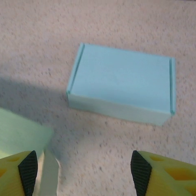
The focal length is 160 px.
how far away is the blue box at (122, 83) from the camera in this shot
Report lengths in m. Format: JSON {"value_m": 0.235}
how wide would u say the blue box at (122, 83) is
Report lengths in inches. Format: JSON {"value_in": 6.1}
